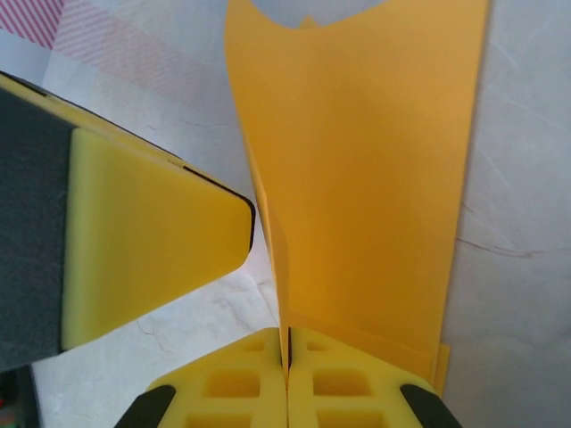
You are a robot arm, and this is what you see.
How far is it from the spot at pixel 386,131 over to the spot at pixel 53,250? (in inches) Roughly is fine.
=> 3 in.
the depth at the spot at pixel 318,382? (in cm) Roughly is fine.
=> 7 cm.
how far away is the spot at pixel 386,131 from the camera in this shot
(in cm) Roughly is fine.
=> 10 cm.
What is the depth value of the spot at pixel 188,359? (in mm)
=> 158 mm.
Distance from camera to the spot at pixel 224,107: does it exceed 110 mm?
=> Yes.
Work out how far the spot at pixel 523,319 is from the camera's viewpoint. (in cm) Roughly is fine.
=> 8 cm.
